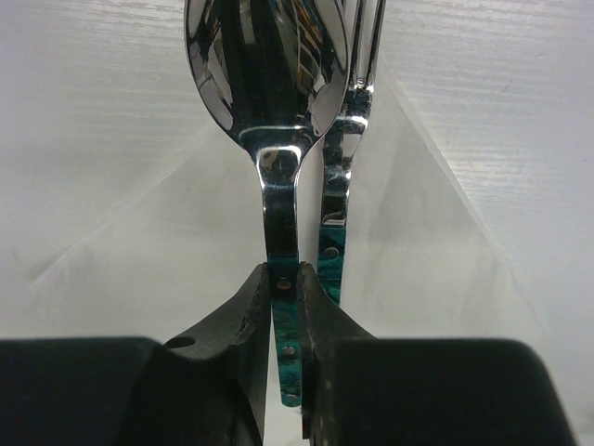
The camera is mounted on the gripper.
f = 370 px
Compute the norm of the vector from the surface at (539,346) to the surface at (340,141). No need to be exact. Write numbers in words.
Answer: One hundred seventy-three millimetres
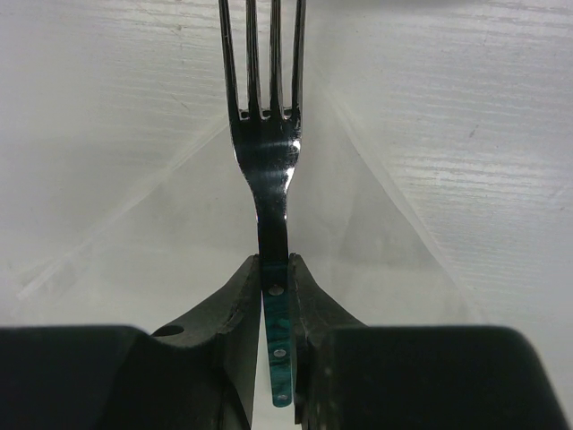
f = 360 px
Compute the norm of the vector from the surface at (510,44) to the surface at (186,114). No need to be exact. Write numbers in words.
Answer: One hundred eighteen millimetres
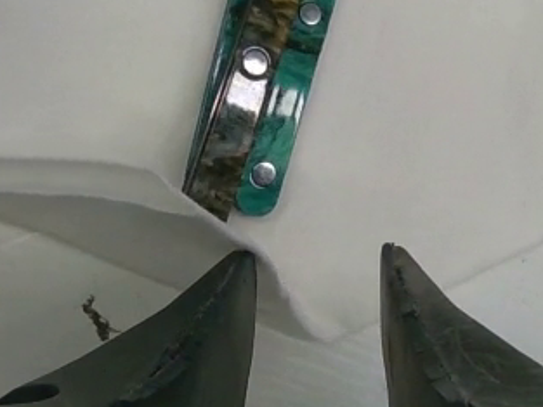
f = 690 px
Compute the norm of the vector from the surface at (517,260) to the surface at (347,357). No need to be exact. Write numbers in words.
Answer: Sixty-four millimetres
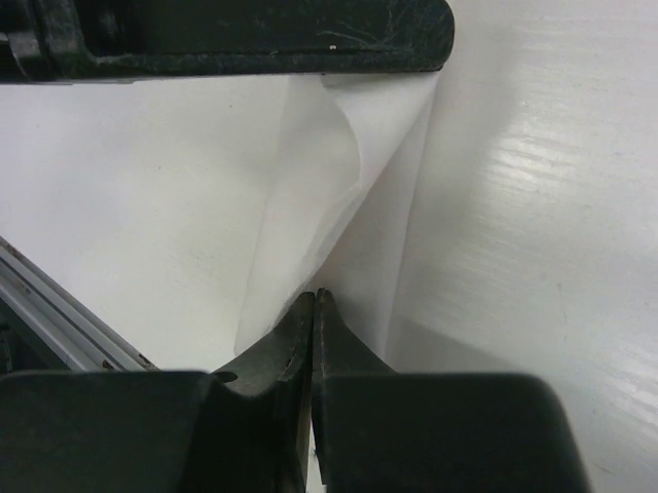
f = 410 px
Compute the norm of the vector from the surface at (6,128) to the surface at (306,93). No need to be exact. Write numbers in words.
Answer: Three hundred thirty-eight millimetres
